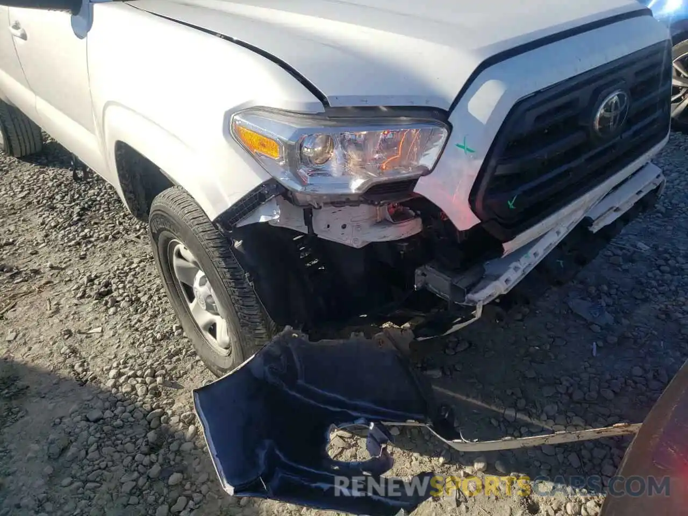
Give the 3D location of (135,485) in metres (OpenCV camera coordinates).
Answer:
(-0.85, 0.92, 2.23)

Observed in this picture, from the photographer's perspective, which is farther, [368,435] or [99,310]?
[99,310]

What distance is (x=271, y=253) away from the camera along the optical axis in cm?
196

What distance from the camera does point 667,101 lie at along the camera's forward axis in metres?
2.39

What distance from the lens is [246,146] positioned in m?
1.76

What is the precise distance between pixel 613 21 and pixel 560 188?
0.78m

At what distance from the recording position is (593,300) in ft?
9.87

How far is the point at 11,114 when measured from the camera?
4844 millimetres

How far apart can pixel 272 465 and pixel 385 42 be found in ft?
4.94

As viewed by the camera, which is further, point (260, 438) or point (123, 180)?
point (123, 180)

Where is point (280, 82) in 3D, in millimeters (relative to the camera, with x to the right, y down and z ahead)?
(-196, -540, 1695)

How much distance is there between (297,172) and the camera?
169 centimetres

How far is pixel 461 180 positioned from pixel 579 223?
29.1 inches

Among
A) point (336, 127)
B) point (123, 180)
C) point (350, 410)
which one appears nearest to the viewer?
point (336, 127)

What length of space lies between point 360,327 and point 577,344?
1334 millimetres

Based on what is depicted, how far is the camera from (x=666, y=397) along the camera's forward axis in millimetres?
1454

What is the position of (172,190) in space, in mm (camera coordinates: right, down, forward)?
(-706, -280, 2273)

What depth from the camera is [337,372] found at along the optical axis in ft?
6.86

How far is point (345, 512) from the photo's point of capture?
1762 mm

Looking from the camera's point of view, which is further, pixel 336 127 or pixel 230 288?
pixel 230 288

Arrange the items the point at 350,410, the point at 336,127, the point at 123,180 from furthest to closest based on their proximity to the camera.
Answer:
1. the point at 123,180
2. the point at 350,410
3. the point at 336,127

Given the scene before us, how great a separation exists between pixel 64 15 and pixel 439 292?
2.30 meters

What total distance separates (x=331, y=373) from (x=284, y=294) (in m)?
0.37
